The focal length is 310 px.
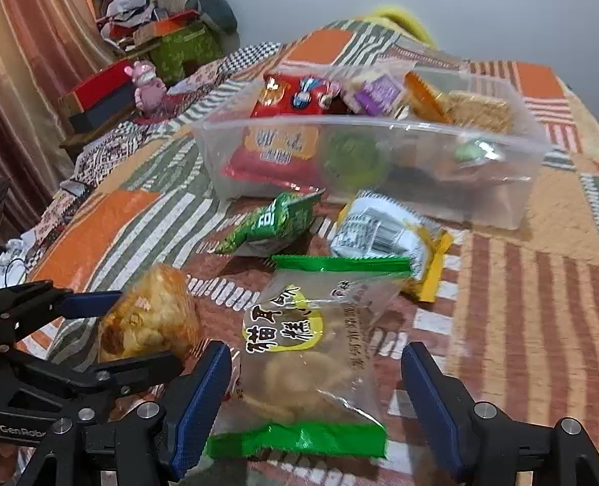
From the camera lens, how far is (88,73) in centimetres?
130.9

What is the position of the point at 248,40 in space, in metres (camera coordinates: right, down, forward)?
(-0.311, -1.200, 1.566)

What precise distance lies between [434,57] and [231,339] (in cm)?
78.7

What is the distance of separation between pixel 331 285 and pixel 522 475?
121 millimetres

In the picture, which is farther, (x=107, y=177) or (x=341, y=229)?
(x=107, y=177)

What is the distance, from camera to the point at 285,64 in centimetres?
64.5

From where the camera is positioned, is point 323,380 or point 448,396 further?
point 323,380

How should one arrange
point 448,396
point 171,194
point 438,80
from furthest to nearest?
point 171,194 > point 438,80 > point 448,396

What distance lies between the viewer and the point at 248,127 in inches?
8.26

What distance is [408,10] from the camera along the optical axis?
1148 millimetres

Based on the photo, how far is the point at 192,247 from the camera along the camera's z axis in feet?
0.818

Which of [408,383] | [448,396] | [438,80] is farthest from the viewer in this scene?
[438,80]

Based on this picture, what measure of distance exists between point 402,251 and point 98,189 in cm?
43.8

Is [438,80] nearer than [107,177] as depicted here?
Yes

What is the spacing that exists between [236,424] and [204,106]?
598 mm

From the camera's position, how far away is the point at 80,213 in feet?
1.171

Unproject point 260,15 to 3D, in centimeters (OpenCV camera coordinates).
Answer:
(-23.1, -128.3, 141.8)

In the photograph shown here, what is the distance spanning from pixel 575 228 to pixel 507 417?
205 mm

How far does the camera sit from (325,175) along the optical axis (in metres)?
0.224

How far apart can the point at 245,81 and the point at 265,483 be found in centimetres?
70.4

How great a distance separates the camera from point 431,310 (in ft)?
0.503

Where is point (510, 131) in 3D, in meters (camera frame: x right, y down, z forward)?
(0.171, -0.096, 0.206)

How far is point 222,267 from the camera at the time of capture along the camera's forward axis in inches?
8.21
